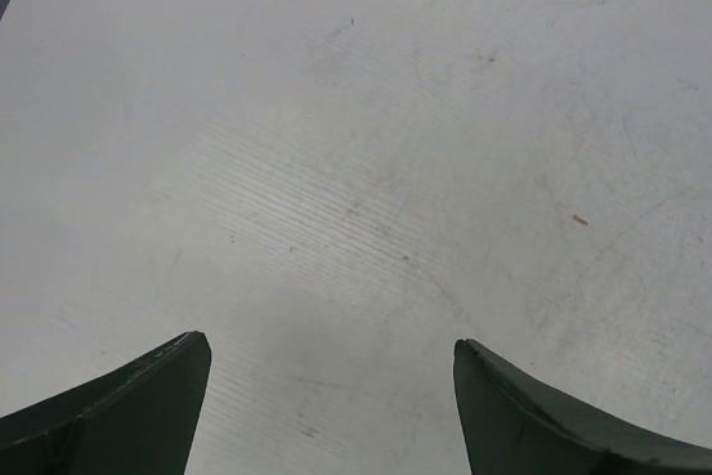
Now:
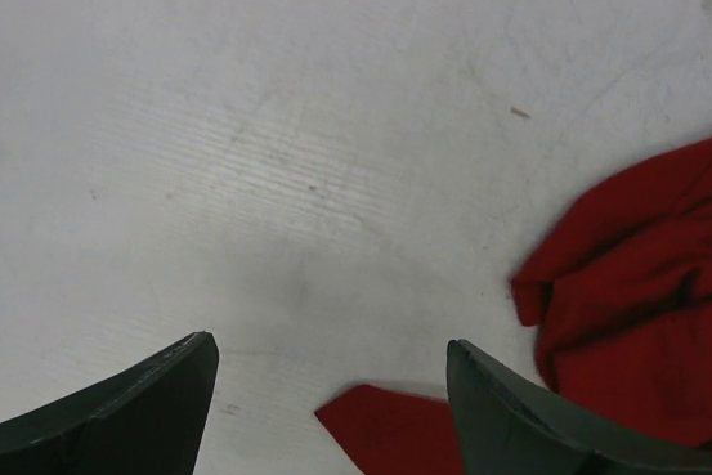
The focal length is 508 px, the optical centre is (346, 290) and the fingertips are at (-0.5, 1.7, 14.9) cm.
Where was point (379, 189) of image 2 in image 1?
[459, 266]
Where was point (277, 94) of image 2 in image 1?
[389, 180]
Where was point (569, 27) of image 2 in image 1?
[626, 158]
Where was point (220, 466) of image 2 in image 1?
out of view
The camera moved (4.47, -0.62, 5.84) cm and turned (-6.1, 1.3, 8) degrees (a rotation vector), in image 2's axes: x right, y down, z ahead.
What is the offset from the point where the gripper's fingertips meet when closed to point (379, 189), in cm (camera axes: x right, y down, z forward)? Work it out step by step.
Match in image 1: (459, 266)
Lens distortion: small
Corrected for the turn = (459, 266) rotated by (6.1, -1.3, -8) degrees = (440, 197)
Shift in x = 440 - 379 = 61 px
Pixels from centre = 440 - 346 = 94 px
Depth = (focal length * move right - pixels from centre * move ahead) / shift = (508 * 4.47 - 94 * 5.84) / 61 = (2270.76 - 548.96) / 61 = 1721.8 / 61 = 28.2 cm
Right of the camera = (x - centre x) * depth / focal length = (379 - 346) * 28.2 / 508 = 1.8 cm
Down from the camera = (y - centre y) * depth / focal length = (189 - 290) * 28.2 / 508 = -5.6 cm
From the fingertips = (right, down, depth) - fingertips = (1.8, -5.6, 28.2) - (-0.5, 1.7, 14.9) = (2.3, -7.3, 13.3) cm
Between the fingers? no
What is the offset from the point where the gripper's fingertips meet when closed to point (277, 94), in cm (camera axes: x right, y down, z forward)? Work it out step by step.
Match in image 1: (389, 180)
Lens distortion: small
Corrected for the turn = (389, 180) rotated by (6.1, -1.3, -8) degrees = (359, 118)
Shift in x = 359 - 277 = 82 px
Pixels from centre = 359 - 346 = 13 px
Depth = (focal length * move right - pixels from centre * move ahead) / shift = (508 * 4.47 - 13 * 5.84) / 82 = (2270.76 - 75.92) / 82 = 2194.84 / 82 = 26.8 cm
Right of the camera = (x - centre x) * depth / focal length = (277 - 346) * 26.8 / 508 = -3.6 cm
Down from the camera = (y - centre y) * depth / focal length = (94 - 290) * 26.8 / 508 = -10.3 cm
From the fingertips = (right, down, depth) - fingertips = (-3.6, -10.3, 26.8) - (-0.5, 1.7, 14.9) = (-3.1, -12.0, 11.9) cm
Between the fingers? no
